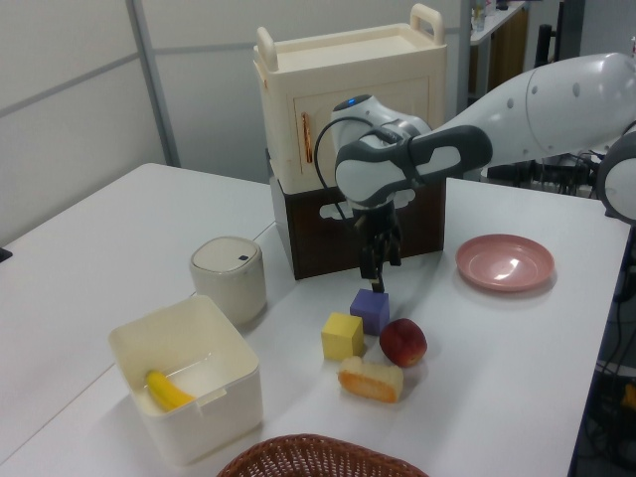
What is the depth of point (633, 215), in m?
0.624
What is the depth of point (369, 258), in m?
1.049
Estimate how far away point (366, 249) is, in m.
1.048
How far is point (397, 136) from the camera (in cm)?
90.1
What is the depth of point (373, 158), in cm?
85.2
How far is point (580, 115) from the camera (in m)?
0.675
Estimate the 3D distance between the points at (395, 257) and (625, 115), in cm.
56.7
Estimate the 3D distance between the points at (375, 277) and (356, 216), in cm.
11.3
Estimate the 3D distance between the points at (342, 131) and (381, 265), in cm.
25.7
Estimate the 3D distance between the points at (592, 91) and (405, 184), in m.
0.266
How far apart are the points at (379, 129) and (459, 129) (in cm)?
18.3
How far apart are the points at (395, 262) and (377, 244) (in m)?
0.120
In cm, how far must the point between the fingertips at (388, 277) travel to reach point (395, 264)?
4.4
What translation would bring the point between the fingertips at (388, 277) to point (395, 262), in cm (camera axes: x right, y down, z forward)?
1.7, -2.7, 3.0
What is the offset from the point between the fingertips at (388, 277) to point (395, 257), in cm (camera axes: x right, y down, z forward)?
1.6, -3.7, 2.4
